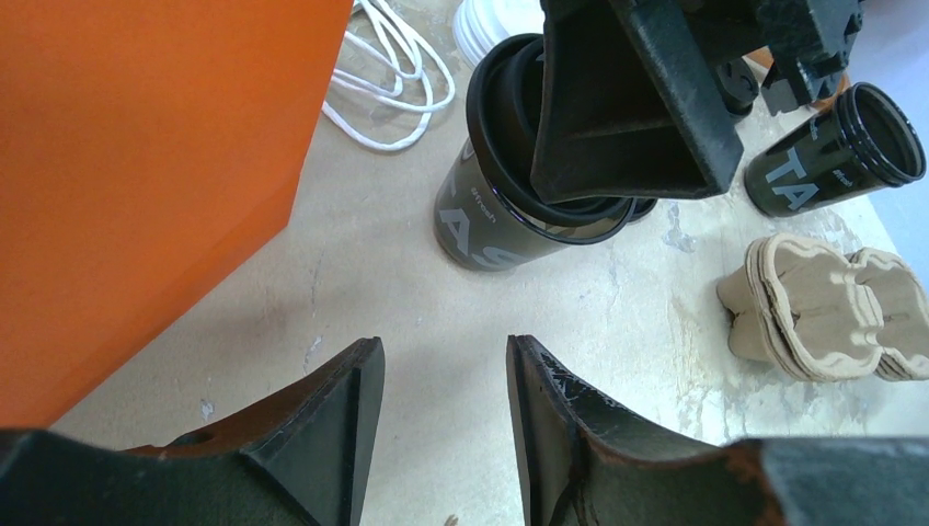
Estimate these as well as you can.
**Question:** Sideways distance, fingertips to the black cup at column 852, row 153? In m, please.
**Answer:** Maybe 0.30 meters right.

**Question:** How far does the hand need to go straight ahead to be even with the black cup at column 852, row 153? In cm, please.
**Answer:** It's 23 centimeters.

